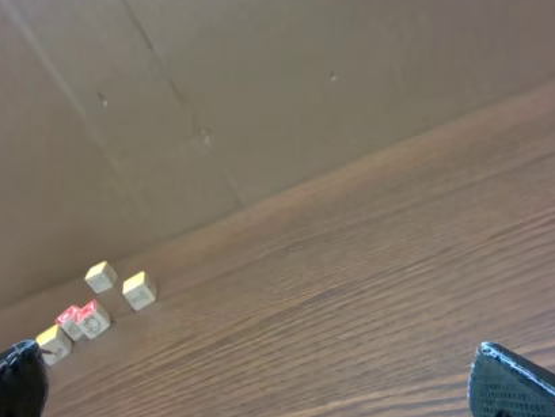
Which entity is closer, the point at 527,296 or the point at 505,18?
the point at 527,296

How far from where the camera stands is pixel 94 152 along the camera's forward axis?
63.0 centimetres

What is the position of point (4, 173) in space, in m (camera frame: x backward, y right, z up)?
(-0.656, -0.422, 0.055)

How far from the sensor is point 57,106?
0.600 metres

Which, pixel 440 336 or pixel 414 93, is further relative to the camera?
pixel 414 93

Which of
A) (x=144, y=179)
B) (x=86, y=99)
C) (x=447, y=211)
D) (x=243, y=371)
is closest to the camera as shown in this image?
(x=243, y=371)

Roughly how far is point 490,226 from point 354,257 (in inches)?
4.75

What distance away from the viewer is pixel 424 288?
0.354 meters

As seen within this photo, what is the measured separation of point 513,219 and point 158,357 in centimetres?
35.1

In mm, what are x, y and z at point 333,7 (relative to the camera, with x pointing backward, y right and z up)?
(-528, 66, 241)

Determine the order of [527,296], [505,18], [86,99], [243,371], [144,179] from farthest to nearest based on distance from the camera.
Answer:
1. [144,179]
2. [86,99]
3. [505,18]
4. [243,371]
5. [527,296]

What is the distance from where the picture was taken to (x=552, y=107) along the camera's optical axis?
0.495 metres

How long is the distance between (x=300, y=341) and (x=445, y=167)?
0.258 m

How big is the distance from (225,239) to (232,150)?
12.7cm

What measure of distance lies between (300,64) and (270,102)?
2.45 inches

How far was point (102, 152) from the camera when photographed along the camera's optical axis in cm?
62.9

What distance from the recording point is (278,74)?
567 millimetres

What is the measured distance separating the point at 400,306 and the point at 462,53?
35.6 cm

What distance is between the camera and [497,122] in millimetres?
523

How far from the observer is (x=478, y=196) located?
42.2cm

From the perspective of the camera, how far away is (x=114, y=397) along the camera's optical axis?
0.415 metres

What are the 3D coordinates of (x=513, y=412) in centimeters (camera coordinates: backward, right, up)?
(-8.2, 4.3, -3.7)

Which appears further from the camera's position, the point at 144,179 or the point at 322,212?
the point at 144,179
